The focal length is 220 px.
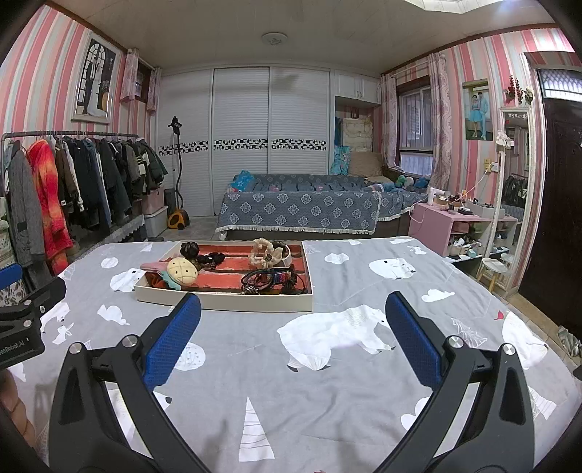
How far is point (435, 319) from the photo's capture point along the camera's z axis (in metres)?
0.299

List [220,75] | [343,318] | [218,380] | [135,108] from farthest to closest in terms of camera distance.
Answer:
[220,75], [135,108], [343,318], [218,380]

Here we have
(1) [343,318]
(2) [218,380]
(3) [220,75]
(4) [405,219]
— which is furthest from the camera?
(3) [220,75]

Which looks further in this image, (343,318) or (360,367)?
(343,318)

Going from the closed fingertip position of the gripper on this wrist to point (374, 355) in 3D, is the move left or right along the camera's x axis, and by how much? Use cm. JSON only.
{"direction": "right", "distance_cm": 11.1}

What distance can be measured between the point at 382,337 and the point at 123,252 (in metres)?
0.676

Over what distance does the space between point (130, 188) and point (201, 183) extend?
5.557ft

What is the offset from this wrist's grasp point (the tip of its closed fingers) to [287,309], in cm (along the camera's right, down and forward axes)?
(-0.5, 9.0, 22.3)

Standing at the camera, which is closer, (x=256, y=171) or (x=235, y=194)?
(x=235, y=194)

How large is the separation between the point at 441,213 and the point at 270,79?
319.2cm

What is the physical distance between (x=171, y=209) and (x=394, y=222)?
9.971 feet

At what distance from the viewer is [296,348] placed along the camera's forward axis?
277mm

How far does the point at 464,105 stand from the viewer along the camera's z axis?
65.45 inches

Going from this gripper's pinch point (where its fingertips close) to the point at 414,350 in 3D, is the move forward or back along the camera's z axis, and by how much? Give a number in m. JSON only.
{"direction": "back", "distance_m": 0.063}

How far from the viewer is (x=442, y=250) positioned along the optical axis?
5.039 ft

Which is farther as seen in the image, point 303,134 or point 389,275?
point 303,134

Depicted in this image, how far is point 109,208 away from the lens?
59.36 inches

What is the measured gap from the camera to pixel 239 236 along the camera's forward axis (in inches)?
67.97

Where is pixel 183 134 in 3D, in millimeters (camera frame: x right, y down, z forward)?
(-1757, -1602, 3161)

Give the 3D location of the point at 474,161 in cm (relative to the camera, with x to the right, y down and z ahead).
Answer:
(197.5, -75.6, 172.2)

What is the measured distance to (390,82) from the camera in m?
2.798

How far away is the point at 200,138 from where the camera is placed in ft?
10.622

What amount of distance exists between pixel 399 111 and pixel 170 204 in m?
3.965

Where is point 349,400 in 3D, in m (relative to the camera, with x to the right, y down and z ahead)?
(0.064, 0.186, 0.189)

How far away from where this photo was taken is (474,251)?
1.638 meters

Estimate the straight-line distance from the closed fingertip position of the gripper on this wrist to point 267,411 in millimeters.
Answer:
164

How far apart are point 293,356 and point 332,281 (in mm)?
203
